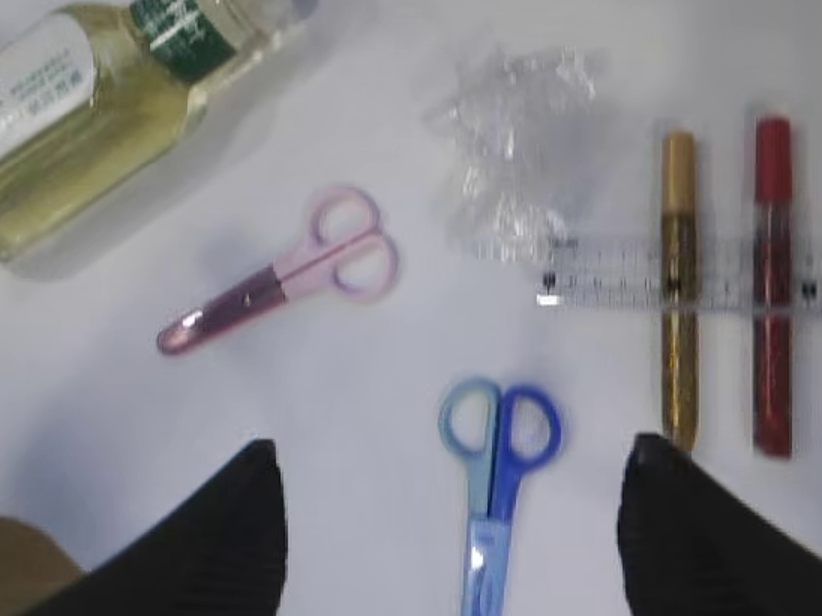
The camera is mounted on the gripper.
What lateral offset separates the blue scissors near (492, 529) from the gripper's fingertips? -> 2.1 cm to the right.
To line the tool tip up with the blue scissors near (492, 529), do you move up or down in the image? -> In the picture, down.
How far must the end effector move forward until its tips are level with the blue scissors near (492, 529)? -> About 14.4 cm, forward only.
